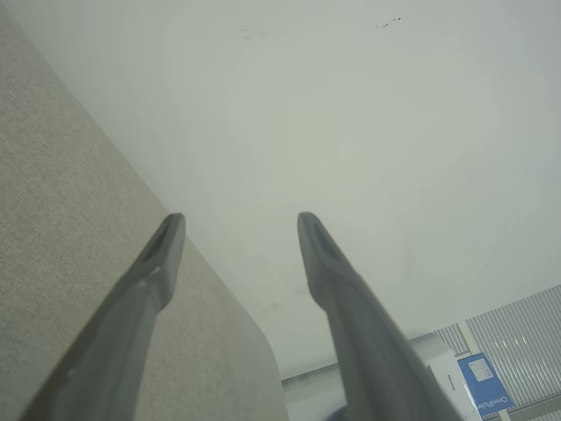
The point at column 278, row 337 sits 106.1 cm from the camera.
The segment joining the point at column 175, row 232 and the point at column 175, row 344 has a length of 28.6 cm.
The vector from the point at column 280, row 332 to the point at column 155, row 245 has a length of 104.9 cm.
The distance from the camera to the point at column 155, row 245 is 8.7 cm.
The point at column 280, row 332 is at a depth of 104.5 cm.
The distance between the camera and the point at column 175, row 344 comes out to 32.2 cm.
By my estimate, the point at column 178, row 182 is 61.9 cm from the camera.
